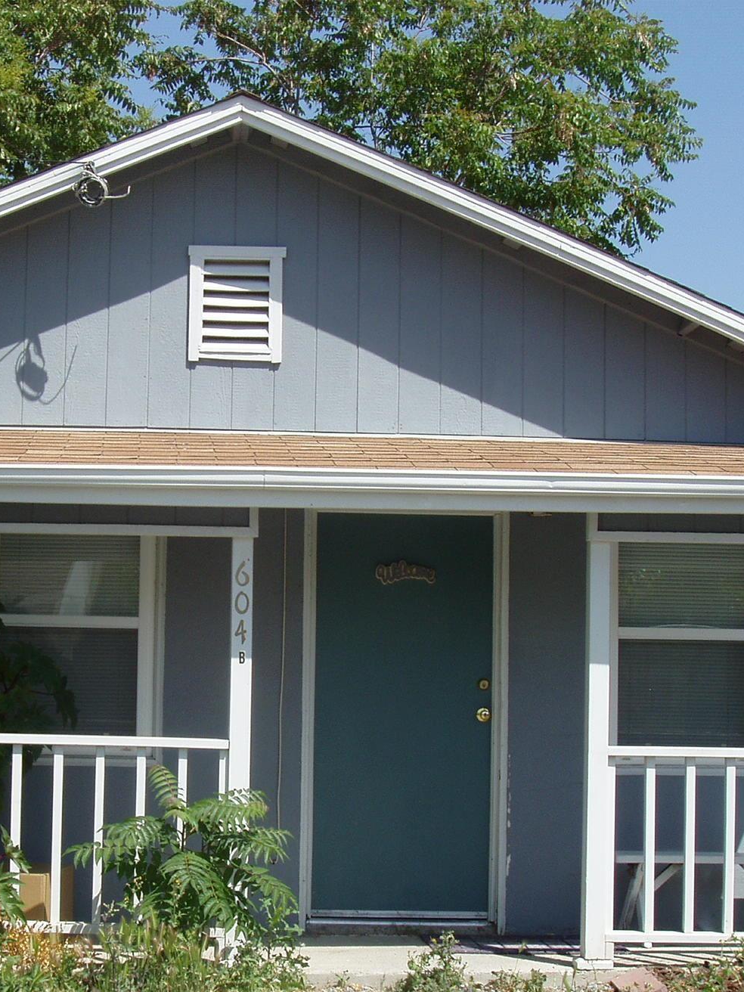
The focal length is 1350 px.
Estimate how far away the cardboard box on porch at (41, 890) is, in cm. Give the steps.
Endpoints: (19, 893), (74, 893)
True size ≈ 27.4 cm
Size in pixels = 74 − 19 = 55 px
Depth = focal length × true size ÷ size in pixels = 1350 × 27.4 ÷ 55 = 672.5 cm
